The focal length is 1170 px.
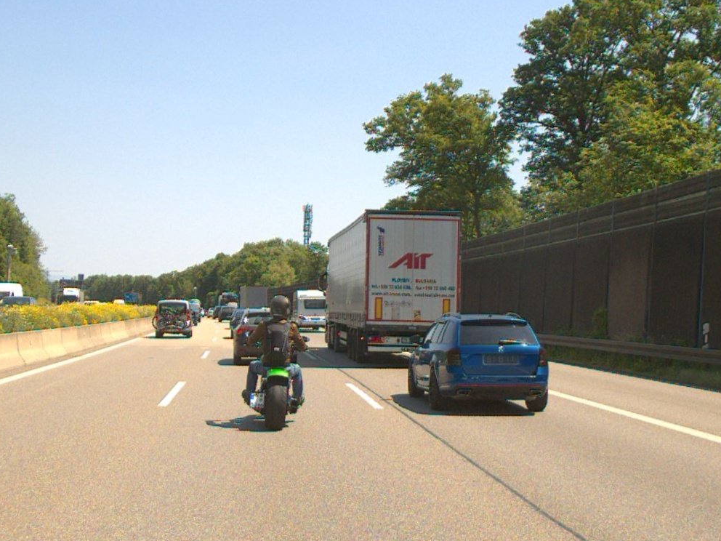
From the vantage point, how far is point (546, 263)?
4727cm

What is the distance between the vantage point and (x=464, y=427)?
15646mm

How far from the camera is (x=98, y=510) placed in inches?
343

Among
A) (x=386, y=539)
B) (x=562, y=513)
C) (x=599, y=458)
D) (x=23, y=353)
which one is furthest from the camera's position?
(x=23, y=353)

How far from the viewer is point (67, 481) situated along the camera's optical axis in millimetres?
10223

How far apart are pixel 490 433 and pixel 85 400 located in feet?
24.9

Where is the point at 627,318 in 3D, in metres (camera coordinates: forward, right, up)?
(37.22, 8.34, -1.42)

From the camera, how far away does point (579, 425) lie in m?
16.1

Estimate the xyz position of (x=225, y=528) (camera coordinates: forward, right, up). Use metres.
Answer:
(8.14, -0.95, -1.72)

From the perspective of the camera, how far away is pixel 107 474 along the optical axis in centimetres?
1073

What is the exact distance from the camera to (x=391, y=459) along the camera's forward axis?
12.1m

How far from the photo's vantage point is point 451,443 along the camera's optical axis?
45.1 ft

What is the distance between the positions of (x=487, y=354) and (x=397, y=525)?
29.8 ft

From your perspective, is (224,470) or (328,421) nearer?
(224,470)

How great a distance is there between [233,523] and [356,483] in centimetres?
232

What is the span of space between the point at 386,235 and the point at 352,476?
67.2 ft

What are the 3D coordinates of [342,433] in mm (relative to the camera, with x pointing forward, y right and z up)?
(14687, -225, -1954)

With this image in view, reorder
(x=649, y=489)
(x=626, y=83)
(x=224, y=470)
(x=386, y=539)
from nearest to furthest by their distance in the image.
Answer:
(x=386, y=539) → (x=649, y=489) → (x=224, y=470) → (x=626, y=83)

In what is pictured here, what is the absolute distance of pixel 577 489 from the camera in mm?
10343

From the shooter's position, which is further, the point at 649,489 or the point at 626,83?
the point at 626,83

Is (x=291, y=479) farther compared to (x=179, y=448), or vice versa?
(x=179, y=448)

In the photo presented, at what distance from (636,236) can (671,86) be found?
4174cm

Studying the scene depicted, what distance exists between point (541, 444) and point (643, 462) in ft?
5.48
